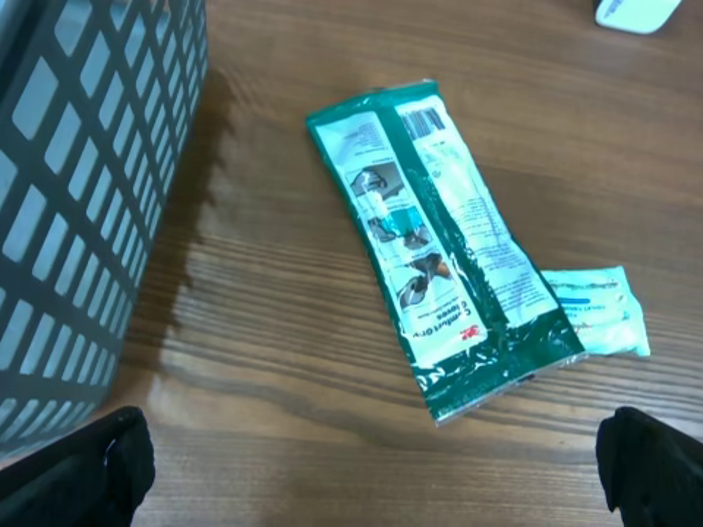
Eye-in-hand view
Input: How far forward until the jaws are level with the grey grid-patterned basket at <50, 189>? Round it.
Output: 5 in more.
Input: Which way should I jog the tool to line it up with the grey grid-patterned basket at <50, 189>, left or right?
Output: Left.
